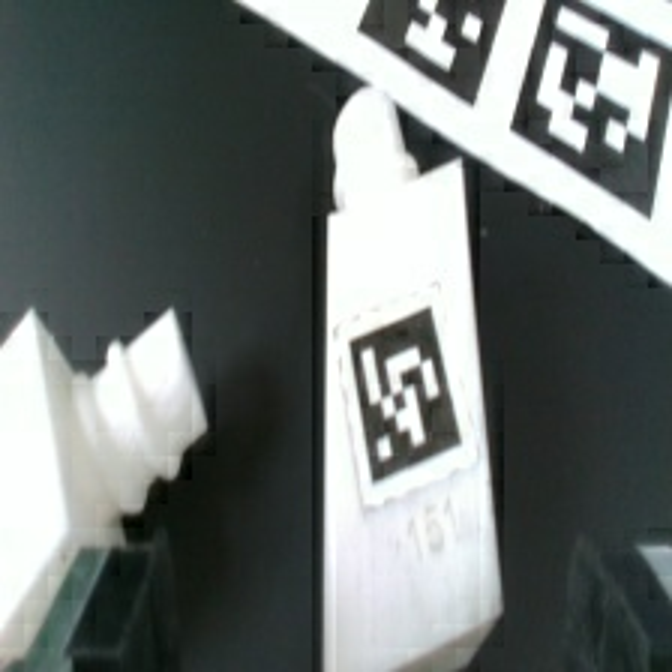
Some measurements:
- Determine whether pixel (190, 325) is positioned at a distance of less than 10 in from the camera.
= yes
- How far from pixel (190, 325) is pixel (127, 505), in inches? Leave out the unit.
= 1.6
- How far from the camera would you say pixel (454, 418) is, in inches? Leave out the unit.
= 4.0
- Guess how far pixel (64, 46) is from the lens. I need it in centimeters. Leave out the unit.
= 18.5
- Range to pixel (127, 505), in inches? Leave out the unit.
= 4.6
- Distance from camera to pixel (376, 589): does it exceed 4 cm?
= yes
